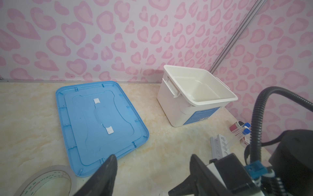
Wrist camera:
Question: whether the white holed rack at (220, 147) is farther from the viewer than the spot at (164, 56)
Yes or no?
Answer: no

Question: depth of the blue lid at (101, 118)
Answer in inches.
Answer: 15.8 inches

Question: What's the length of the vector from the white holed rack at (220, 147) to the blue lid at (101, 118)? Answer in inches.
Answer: 18.7 inches

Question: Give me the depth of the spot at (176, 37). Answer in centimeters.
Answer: 58.7 centimeters

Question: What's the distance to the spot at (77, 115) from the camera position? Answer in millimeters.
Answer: 380 millimeters

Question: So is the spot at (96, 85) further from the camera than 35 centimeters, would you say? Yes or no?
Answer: yes

